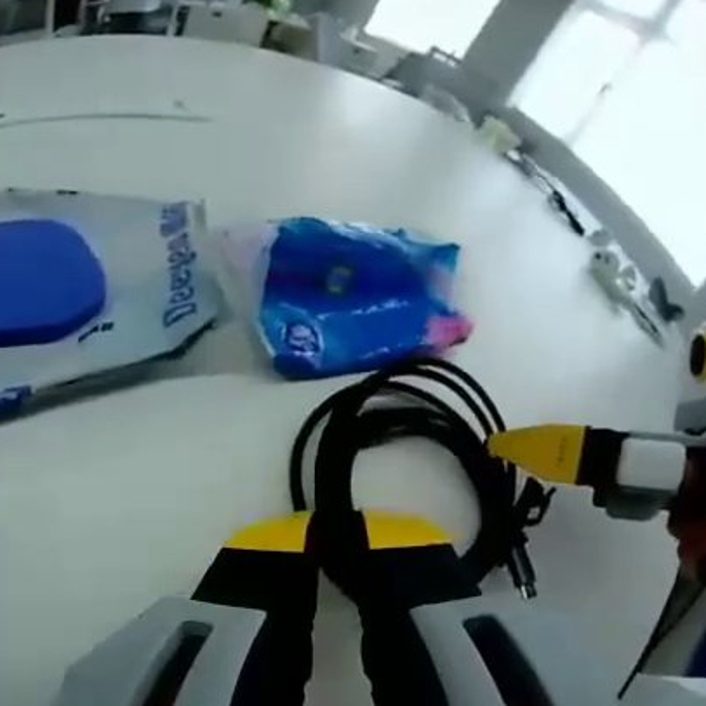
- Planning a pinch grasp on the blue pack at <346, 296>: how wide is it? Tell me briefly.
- Probably around 7.3 centimeters.
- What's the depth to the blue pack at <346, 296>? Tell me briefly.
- Roughly 19.3 centimeters.
